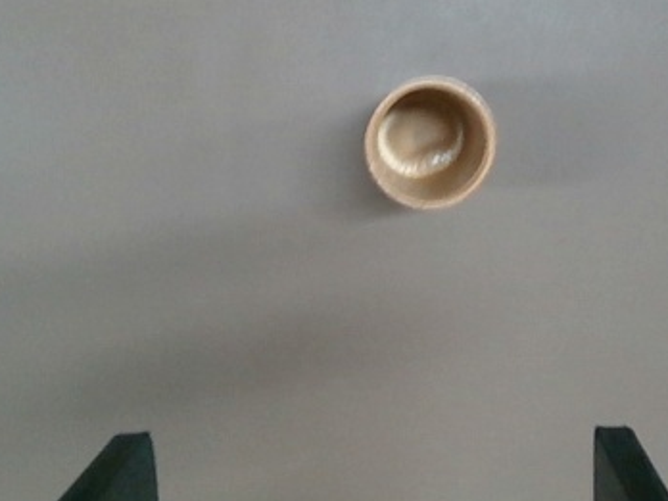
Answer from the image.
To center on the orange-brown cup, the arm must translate right.
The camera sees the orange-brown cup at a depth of 22.2 inches.
